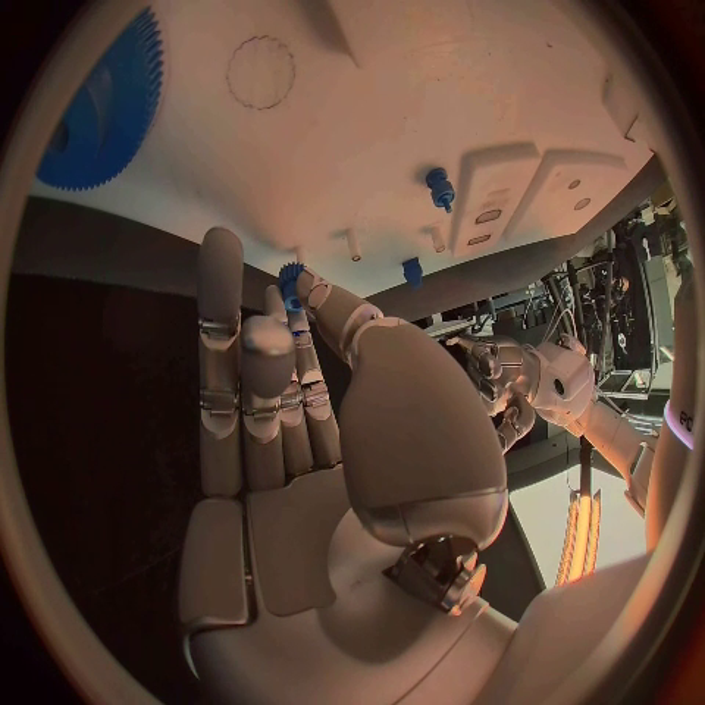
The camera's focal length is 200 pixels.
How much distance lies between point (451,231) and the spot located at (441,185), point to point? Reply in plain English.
Roughly 7.5 centimeters in a straight line.
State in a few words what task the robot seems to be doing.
Placing gears on a pegboard
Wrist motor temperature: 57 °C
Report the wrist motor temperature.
The wrist motor temperature is 57 °C.
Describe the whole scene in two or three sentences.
A robotic hand with jointed grey fingers reaches toward a pale panel that has pegs and blue toothed parts on it. Another robotic hand and arm are visible to the right, with cluttered equipment and cables in the background. The view is circular and dark at the edges, as if through a fisheye lens.
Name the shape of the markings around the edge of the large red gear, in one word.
Blue
